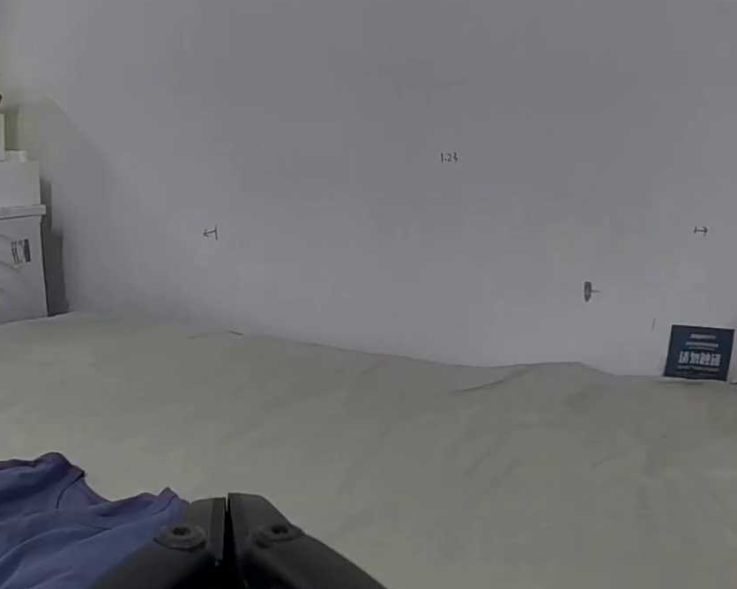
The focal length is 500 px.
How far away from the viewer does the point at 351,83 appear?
1161 mm

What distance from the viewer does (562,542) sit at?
1.688 feet

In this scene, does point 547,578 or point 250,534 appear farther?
point 547,578

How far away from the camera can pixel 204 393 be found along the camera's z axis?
861 mm

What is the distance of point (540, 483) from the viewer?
25.02 inches

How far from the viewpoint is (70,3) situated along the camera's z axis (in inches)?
51.80

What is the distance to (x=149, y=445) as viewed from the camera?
0.66m

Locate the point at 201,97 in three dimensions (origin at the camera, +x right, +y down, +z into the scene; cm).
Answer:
(-44.4, -55.3, 126.7)

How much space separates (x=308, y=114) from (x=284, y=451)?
2.785ft

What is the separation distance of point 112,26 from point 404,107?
98.0 cm

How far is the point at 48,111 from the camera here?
141.9 centimetres

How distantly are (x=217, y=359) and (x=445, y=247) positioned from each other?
0.58 m

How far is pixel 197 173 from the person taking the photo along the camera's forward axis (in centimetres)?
131.1

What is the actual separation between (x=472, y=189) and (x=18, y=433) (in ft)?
3.41

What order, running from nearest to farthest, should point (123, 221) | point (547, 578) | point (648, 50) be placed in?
1. point (547, 578)
2. point (648, 50)
3. point (123, 221)

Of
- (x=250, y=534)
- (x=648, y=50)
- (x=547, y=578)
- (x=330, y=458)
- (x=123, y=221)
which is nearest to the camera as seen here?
(x=250, y=534)

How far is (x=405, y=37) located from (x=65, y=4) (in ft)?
3.96

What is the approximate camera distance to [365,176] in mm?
1198

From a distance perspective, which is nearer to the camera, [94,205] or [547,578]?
[547,578]

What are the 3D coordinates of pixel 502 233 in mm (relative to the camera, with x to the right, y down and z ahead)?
(312, -137, 1142)

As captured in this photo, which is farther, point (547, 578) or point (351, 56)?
point (351, 56)

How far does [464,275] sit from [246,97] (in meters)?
0.72

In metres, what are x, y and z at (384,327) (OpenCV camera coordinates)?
(0.042, 0.081, 1.249)
